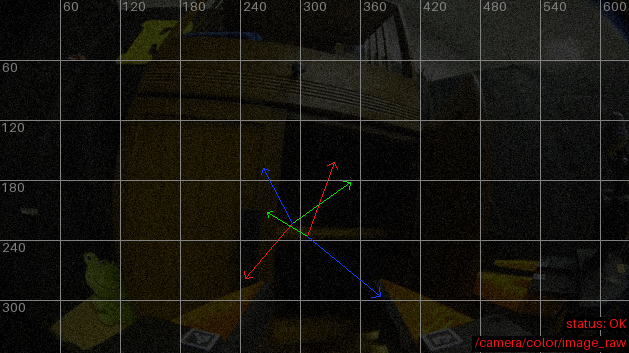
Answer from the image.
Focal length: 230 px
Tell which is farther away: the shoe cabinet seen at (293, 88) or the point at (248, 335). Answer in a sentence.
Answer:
The more distant is the shoe cabinet seen at (293, 88).
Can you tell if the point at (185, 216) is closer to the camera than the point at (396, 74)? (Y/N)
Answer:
Y
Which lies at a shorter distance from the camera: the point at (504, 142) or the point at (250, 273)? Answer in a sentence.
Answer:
The point at (250, 273) is closer to the camera.
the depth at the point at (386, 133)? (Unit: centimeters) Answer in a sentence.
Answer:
It's 41.8 centimeters away.
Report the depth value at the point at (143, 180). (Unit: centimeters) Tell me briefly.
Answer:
28.9 centimeters from the camera.
